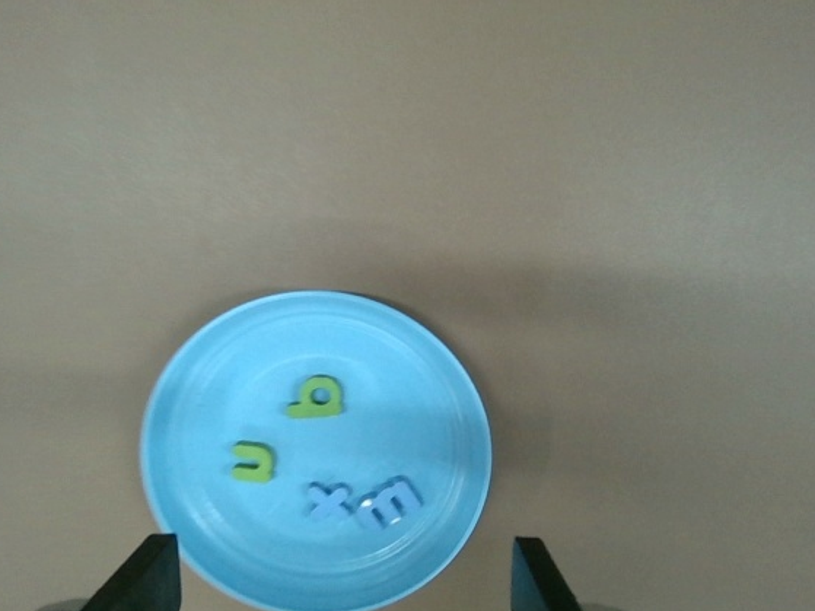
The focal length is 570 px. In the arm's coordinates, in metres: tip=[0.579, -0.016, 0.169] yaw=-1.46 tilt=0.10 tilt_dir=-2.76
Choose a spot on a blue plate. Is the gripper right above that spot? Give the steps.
Blue plate: at (315, 429)
Spot straight below the gripper: (356, 405)
Offset right in the image ≈ -0.025 m
Offset up in the image ≈ -0.014 m
Image right, in the arm's axes = (cos(yaw), sin(yaw)) = (cos(-1.46), sin(-1.46)) = (0.111, -0.994)
Image up, in the arm's axes = (-sin(yaw), cos(yaw)) = (0.994, 0.111)
Move = offset right × image right + offset up × image up = -0.025 × (0.111, -0.994) + (-0.014) × (0.994, 0.111) = (-0.017, 0.023) m
New position = tip + move = (0.579, -0.016) + (-0.017, 0.023) = (0.562, 0.007) m
Length of the move = √((-0.017)² + 0.023²) = 0.029 m
Lined up (within 0.02 m)? 0.029 ≥ 0.02, so no
